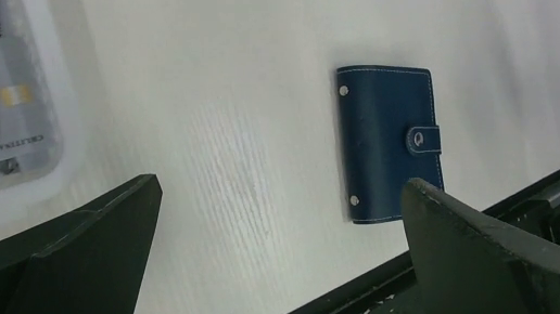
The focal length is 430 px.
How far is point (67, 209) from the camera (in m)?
0.206
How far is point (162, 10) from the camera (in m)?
0.237
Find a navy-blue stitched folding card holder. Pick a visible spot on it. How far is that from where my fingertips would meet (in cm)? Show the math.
Where the fingertips would meet: at (277, 189), depth: about 14.9 cm
Navy-blue stitched folding card holder: at (391, 134), depth: about 28.7 cm
Forward = object depth - fingertip depth = 28.7 - 14.9 = 13.8 cm
Right of the fingertips: about 7.8 cm
Down from the fingertips: about -1.9 cm
Distance = sqrt(forward^2 + right^2 + down^2) = sqrt(13.8^2 + 7.8^2 + (-1.9)^2) = 16.0 cm
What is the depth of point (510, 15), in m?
0.391
